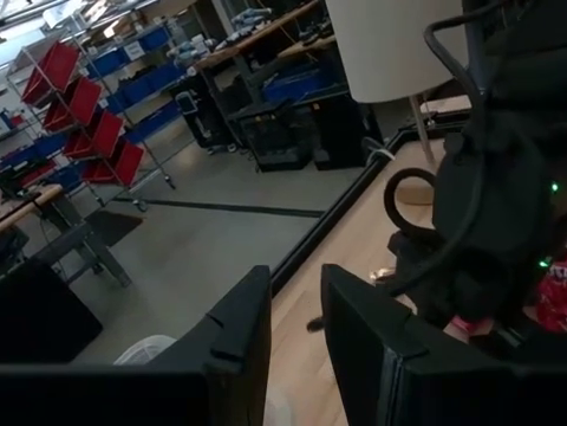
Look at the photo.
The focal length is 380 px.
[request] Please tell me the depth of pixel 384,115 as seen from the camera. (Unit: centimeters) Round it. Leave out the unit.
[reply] 300
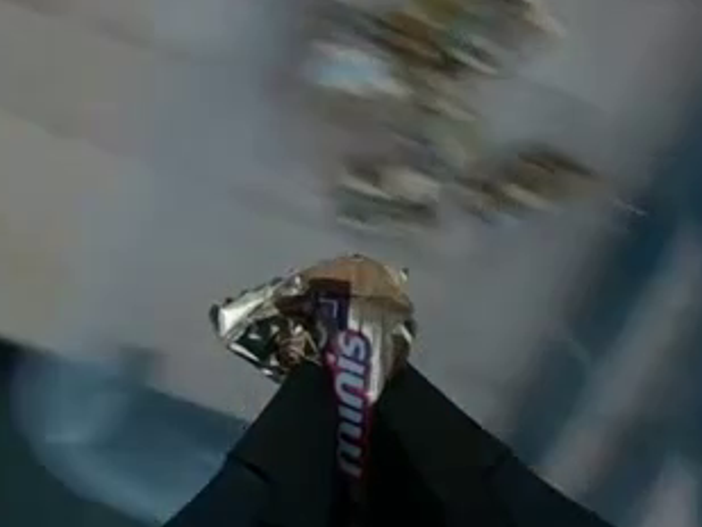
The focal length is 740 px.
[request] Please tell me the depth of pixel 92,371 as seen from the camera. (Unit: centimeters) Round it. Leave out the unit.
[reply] 35
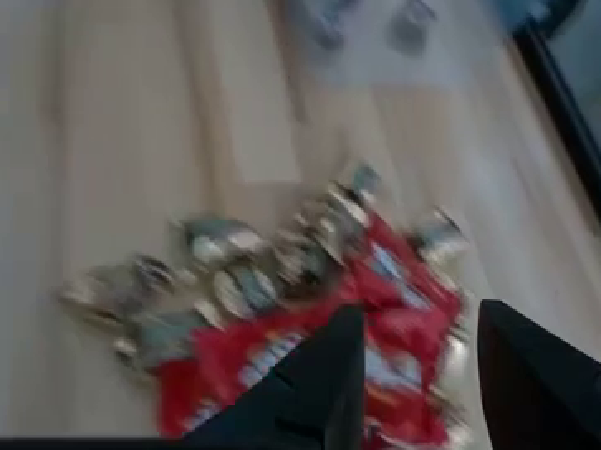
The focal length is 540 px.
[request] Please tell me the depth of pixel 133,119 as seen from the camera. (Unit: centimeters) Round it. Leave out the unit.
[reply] 33
